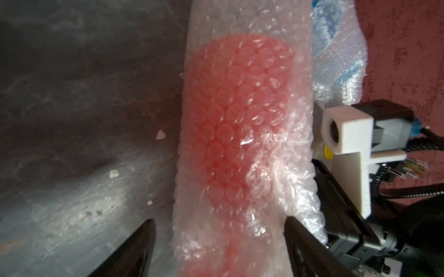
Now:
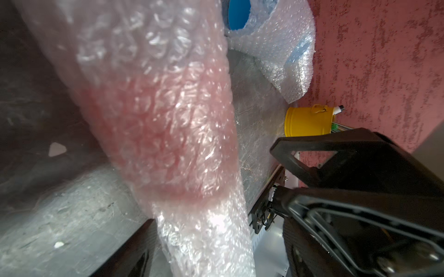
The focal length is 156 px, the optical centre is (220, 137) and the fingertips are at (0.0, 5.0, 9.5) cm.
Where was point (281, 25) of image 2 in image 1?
[334, 53]
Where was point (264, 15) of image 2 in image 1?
[319, 45]
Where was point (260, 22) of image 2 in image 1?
[316, 51]
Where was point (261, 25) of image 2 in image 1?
[316, 54]
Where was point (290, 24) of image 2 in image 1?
[342, 52]
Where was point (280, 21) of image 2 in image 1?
[334, 50]
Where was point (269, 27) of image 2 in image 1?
[323, 55]
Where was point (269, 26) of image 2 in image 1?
[323, 55]
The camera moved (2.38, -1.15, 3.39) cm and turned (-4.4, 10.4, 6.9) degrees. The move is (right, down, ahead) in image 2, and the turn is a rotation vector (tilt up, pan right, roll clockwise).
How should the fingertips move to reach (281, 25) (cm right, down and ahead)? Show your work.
Same point in image 1: (334, 53)
Lens distortion: small, but non-square pixels can throw off triangulation
Estimated depth ≈ 16.5 cm
Right of the camera ≈ 6.5 cm
Down from the camera ≈ -11.2 cm
Offset = (right, down, depth) - fingertips = (6.5, -11.2, 16.5) - (0.0, 5.0, 9.5) = (6.5, -16.2, 7.0) cm
Would closing now pinch that exact spot? no
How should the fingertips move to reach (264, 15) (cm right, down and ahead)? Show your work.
Same point in image 1: (319, 45)
Lens distortion: small
Without the rotation = (319, 45) rotated by (4.4, -10.4, -6.9) degrees = (275, 28)
Shift in y = 28 - 15 = 13 px
Pixels from centre = 28 - 137 = -109 px
Depth = (focal length · move down - pixels from centre · move ahead) / shift = (156 · (-1.15) - (-109) · 3.39) / 13 = (-179.4 - (-369.51)) / 13 = 190.11 / 13 = 14.6 cm
Right of the camera ≈ 4.2 cm
Down from the camera ≈ -10.7 cm
Offset = (right, down, depth) - fingertips = (4.2, -10.7, 14.6) - (0.0, 5.0, 9.5) = (4.2, -15.7, 5.1) cm
Would closing now pinch that exact spot? no
